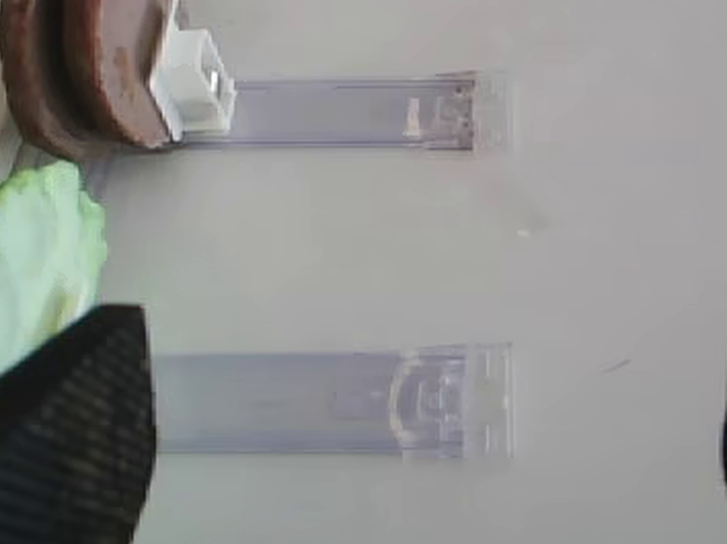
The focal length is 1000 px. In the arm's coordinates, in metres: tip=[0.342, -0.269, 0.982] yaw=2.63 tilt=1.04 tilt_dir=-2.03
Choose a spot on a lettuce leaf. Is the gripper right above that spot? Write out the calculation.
Lettuce leaf: pixel (21, 276)
Going straight down, the gripper lands: below the picture
Gap right in the picture ≈ -0.126 m
Gap up in the picture ≈ 0.092 m
Picture right, in the arm's axes = (cos(yaw), sin(yaw)) = (cos(2.63), sin(2.63)) = (-0.872, 0.490)
Picture up, in the arm's axes = (-sin(yaw), cos(yaw)) = (-0.490, -0.872)
Move = gap right × picture right + gap up × picture up = -0.126 × (-0.872, 0.490) + 0.092 × (-0.490, -0.872) = (0.065, -0.142) m
New position = tip + move = (0.342, -0.269) + (0.065, -0.142) = (0.407, -0.411) m
Distance to move = √(0.065² + (-0.142)²) = 0.156 m
Lined up (within 0.02 m)? 0.156 ≥ 0.02, so no
